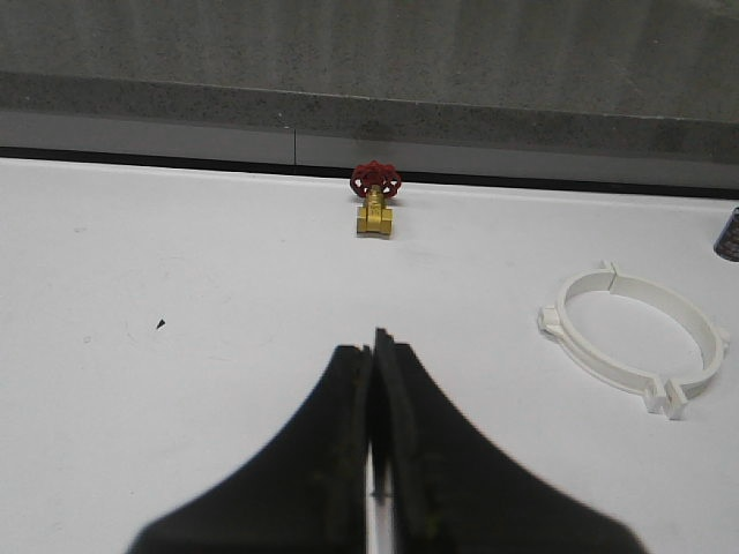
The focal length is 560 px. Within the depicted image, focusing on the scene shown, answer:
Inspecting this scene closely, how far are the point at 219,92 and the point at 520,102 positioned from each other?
0.30 meters

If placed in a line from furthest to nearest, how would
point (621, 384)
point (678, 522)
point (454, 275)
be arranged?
point (454, 275)
point (621, 384)
point (678, 522)

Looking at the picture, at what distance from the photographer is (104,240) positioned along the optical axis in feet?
1.69

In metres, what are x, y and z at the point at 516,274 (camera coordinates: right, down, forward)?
(0.135, 0.021, 0.522)

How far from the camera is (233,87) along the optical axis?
0.56m

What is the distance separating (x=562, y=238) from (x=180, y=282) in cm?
36.6

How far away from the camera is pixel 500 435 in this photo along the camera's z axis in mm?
386

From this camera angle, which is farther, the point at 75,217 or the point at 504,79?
the point at 504,79

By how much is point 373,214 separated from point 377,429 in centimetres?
43.3

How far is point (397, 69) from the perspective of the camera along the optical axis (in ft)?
2.07

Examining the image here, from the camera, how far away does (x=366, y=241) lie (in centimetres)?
54.3

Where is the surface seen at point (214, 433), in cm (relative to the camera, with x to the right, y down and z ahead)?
(-10.2, 11.8, 37.0)

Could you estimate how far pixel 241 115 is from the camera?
0.58m

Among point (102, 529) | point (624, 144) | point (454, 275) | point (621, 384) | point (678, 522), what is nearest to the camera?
point (102, 529)

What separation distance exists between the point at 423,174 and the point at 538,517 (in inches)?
22.91

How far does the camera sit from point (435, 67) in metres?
0.64

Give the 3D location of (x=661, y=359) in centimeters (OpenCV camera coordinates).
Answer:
(23.1, 8.6, 45.5)

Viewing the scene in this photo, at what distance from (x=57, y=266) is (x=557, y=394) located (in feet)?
1.37

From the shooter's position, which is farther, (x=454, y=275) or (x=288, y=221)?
(x=288, y=221)

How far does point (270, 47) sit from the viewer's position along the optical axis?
0.64 metres

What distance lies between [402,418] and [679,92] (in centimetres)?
65.7

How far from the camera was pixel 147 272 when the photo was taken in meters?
0.48

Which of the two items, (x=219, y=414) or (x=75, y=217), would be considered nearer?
(x=219, y=414)
